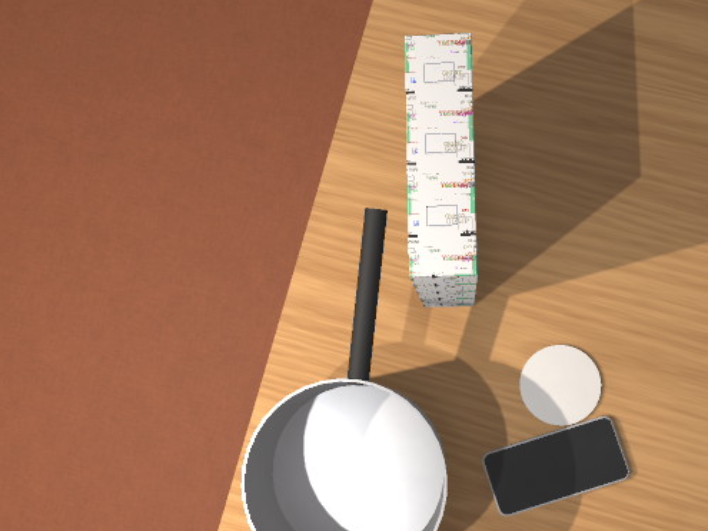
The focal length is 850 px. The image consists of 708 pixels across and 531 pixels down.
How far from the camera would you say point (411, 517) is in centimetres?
90.6

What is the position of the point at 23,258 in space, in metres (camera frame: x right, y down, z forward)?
(-0.652, -0.013, 1.712)

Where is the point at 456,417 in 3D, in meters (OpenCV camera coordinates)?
(0.113, 0.166, 0.919)

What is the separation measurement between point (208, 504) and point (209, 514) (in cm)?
1.9

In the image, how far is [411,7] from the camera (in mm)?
991

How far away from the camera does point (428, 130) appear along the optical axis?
69.4 cm

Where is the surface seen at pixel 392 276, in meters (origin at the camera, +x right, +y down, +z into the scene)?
(0.044, 0.013, 0.950)

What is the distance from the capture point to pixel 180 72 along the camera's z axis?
1.73m

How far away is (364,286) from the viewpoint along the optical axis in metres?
0.82

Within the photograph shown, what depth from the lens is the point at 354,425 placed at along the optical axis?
3.044ft

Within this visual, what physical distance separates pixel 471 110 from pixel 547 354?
332 mm

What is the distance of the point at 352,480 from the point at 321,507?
4.5cm

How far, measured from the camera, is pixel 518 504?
2.918 ft

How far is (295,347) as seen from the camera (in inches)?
37.50

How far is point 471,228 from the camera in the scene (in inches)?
26.70
